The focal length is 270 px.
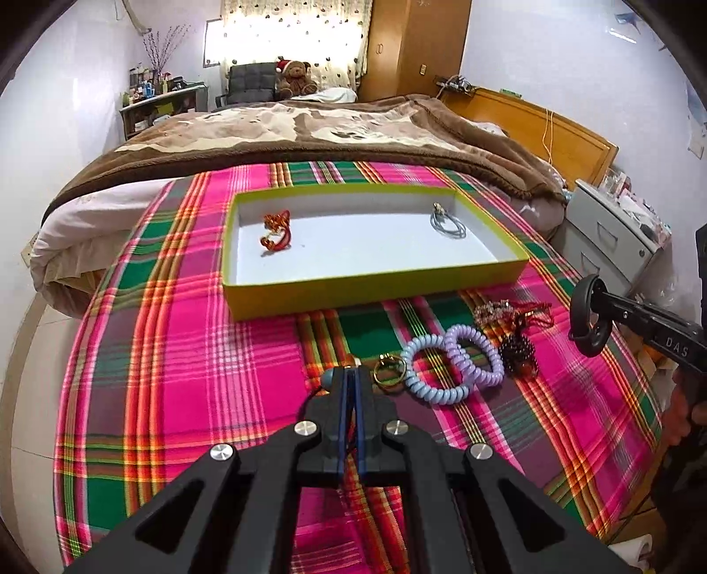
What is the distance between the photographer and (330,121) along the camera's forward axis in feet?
3.40

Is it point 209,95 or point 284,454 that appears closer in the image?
point 284,454

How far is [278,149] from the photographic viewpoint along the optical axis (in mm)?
494

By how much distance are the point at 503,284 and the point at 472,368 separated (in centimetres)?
13.6

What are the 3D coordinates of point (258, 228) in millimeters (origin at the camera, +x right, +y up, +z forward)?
(-93, 77, 261)

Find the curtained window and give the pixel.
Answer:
[283,42]

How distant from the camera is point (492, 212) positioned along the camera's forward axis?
370mm

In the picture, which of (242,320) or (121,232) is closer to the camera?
(242,320)

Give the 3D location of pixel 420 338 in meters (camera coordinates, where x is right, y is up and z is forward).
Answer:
(0.049, -0.024, 0.183)

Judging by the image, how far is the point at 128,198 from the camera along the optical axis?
1.274ft

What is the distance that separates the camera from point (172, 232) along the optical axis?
24.8 centimetres

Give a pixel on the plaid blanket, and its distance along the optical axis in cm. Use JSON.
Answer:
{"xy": [185, 353], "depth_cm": 15.7}

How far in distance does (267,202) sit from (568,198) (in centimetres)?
111.8

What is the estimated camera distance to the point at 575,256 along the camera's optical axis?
74.8cm

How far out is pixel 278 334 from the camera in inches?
7.04

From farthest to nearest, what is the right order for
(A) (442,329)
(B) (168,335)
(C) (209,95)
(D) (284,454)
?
(C) (209,95)
(A) (442,329)
(B) (168,335)
(D) (284,454)

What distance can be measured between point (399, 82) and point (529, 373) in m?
2.15

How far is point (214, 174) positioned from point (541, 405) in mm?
500

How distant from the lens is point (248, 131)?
77.0cm
